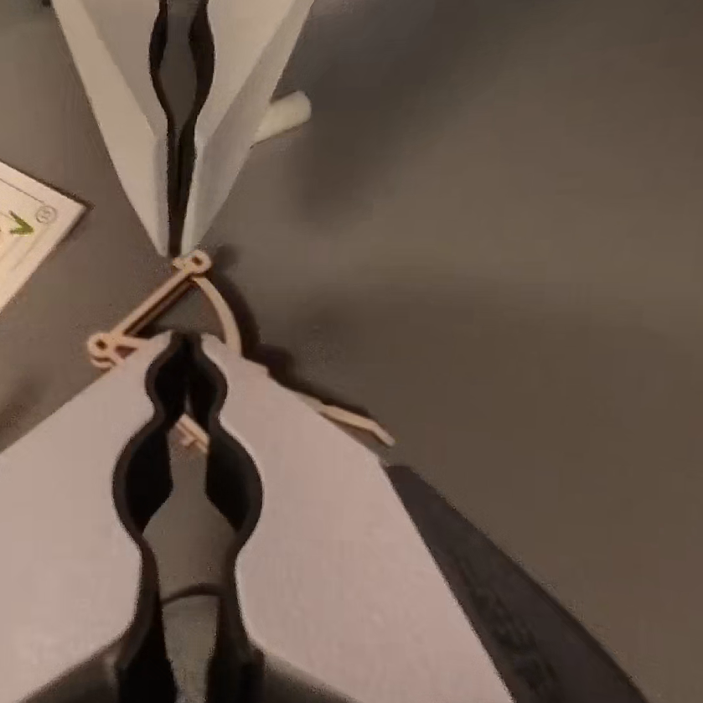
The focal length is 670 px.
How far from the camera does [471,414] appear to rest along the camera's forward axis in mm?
201

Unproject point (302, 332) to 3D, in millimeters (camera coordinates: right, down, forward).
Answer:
(-17, -5, 200)

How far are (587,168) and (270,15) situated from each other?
0.140 m

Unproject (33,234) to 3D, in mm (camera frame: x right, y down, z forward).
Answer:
(-98, -36, 194)

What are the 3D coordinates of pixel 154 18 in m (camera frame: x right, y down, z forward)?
(-0.042, -0.068, 0.139)

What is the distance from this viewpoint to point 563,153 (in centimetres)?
25.4

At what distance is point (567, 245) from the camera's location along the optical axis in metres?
0.236

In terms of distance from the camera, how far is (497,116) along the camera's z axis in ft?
0.838

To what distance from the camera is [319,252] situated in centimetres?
21.4

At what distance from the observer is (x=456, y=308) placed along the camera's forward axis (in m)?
0.216

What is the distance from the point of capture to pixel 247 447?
0.099 m

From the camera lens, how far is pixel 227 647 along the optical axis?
0.152m

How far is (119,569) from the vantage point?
73mm
